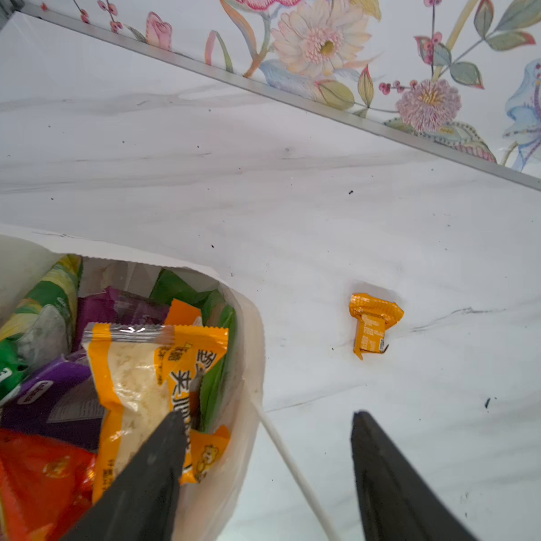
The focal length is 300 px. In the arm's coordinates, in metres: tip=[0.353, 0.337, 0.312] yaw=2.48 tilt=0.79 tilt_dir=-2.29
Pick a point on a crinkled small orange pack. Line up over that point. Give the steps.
Crinkled small orange pack: pixel (377, 314)
Spot straight below the gripper: (250, 379)
Gap right in the image: about 0.163 m
Gap up in the image: about 0.074 m
Image right, in the arm's axes = (cos(yaw), sin(yaw)) = (cos(2.48), sin(2.48)) = (-0.789, 0.614)
Image up, in the arm's axes = (-sin(yaw), cos(yaw)) = (-0.614, -0.789)
Move = gap right * image right + gap up * image up = 0.163 * (-0.789, 0.614) + 0.074 * (-0.614, -0.789) = (-0.174, 0.042) m
Goal = tip + move = (0.353, 0.337) + (-0.174, 0.042) = (0.179, 0.379) m
Length of the move = sqrt((-0.174)^2 + 0.042^2) = 0.179 m
Lined up before the move (within 0.02 m)? 0.179 >= 0.02, so no
